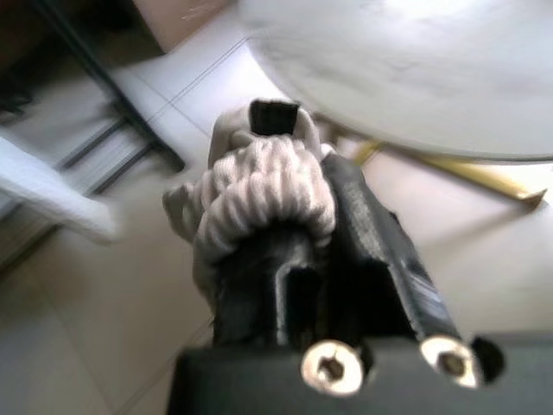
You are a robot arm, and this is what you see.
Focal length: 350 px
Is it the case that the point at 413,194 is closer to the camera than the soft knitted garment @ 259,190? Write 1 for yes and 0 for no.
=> 0
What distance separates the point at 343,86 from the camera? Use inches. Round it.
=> roughly 15 in
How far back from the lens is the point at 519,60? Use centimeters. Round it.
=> roughly 34 cm
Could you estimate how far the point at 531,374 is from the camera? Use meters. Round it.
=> roughly 0.06 m
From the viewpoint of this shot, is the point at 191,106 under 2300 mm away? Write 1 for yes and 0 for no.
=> 1
